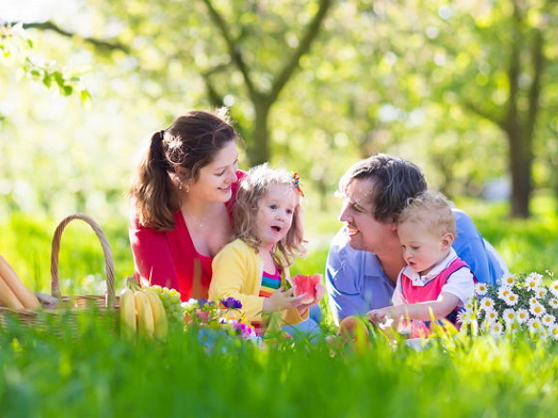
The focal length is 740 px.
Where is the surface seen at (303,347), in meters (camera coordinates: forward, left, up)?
(2.99, -0.10, -0.56)

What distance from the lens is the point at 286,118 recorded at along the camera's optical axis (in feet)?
62.2

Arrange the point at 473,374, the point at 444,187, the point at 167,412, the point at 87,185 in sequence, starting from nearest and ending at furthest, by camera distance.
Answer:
the point at 167,412 < the point at 473,374 < the point at 87,185 < the point at 444,187

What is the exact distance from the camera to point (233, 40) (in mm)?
12549

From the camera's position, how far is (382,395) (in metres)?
2.33

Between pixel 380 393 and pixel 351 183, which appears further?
pixel 351 183

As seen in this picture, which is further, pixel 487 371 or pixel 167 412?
pixel 487 371

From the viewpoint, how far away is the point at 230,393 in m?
2.14

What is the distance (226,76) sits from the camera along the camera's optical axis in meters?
13.9

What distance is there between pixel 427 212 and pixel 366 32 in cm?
1008

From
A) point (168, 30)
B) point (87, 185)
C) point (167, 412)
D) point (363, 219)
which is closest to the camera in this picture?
point (167, 412)

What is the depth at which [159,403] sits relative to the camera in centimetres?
204

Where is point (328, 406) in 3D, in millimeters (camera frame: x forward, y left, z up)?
(2083, -138, -555)

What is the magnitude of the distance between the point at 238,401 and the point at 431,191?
7.50ft

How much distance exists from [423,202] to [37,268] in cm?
259

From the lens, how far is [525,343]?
2962 mm

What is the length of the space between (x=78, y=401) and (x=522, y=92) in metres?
16.8

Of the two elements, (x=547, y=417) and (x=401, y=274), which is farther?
(x=401, y=274)

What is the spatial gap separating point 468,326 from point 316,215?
2375cm

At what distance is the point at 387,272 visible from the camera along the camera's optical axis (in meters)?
4.53

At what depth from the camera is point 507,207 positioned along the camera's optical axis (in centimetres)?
2689

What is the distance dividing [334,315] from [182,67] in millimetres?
9754

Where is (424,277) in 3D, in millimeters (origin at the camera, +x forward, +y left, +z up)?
(3974, -784, -368)
